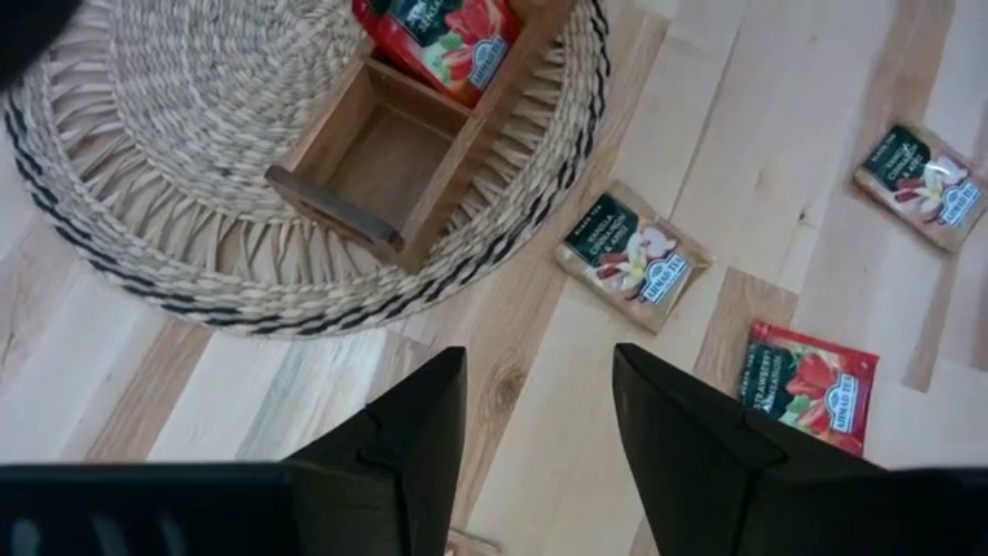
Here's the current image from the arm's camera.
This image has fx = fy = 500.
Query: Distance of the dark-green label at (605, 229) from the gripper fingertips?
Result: 203 millimeters
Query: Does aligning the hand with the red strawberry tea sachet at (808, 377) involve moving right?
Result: yep
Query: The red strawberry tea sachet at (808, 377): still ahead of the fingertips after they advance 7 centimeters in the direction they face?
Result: yep
